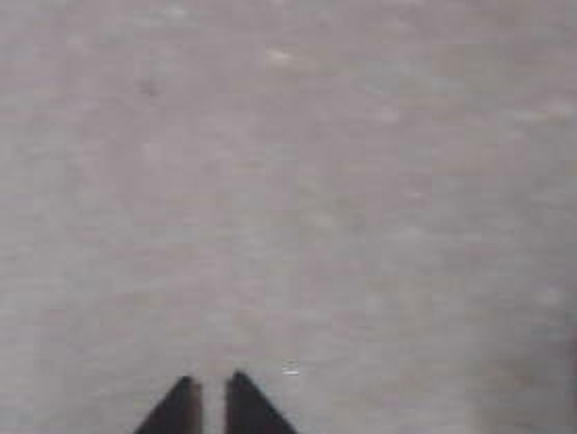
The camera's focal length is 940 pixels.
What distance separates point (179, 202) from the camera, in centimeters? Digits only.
43.2
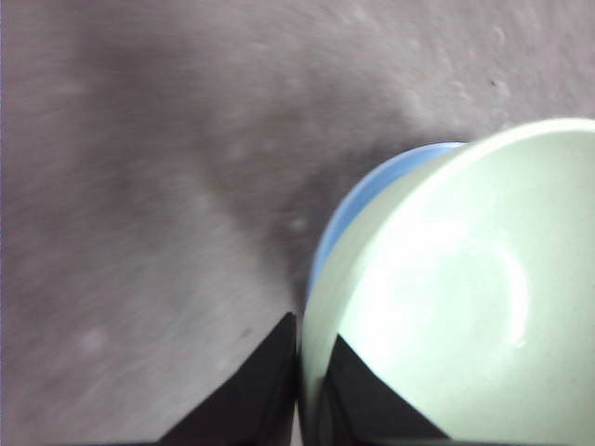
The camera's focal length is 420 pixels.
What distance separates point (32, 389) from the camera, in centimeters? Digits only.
21.6
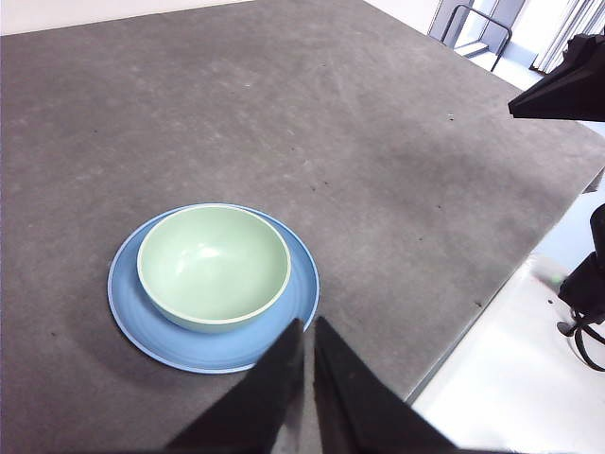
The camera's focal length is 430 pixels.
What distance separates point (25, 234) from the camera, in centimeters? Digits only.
43.9
